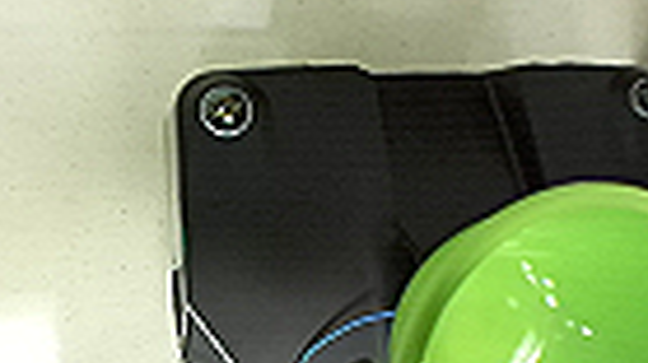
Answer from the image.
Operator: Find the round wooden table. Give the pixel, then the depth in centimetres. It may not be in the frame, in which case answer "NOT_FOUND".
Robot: NOT_FOUND
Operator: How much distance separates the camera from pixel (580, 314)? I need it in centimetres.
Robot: 14.8 cm
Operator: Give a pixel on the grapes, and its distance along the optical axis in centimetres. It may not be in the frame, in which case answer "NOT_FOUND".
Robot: NOT_FOUND
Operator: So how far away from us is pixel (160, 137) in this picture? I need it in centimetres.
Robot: 71.1 cm
